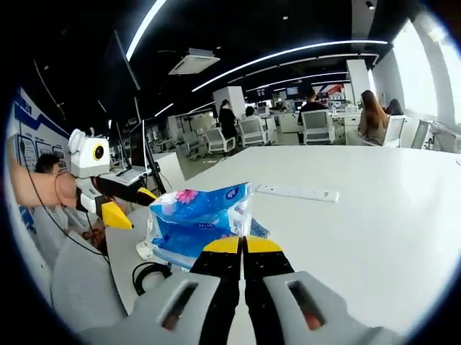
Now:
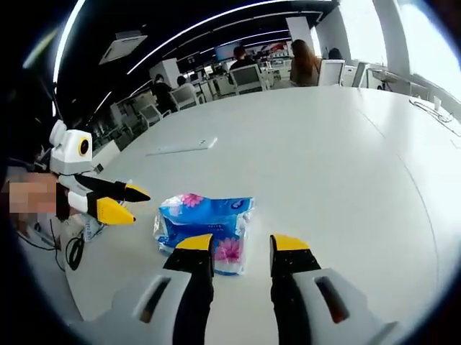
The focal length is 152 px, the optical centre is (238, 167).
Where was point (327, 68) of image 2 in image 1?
[393, 124]
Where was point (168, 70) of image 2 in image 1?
[233, 96]
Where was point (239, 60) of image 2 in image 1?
[309, 102]
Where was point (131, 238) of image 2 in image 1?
hidden
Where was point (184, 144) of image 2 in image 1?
[302, 192]
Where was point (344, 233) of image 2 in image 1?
out of view
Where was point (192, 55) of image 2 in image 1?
[262, 88]
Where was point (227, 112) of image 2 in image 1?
[329, 165]
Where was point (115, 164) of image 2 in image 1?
[199, 186]
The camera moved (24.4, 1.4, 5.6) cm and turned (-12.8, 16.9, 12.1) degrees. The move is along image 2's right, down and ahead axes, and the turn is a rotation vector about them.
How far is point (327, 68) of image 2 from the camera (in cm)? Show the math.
Same point in image 1: (393, 124)
Lens distortion: too large to triangulate
Depth ≈ 104.6 cm
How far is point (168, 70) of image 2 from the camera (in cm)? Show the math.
Same point in image 1: (233, 96)
Lens distortion: too large to triangulate
Depth ≈ 435.1 cm
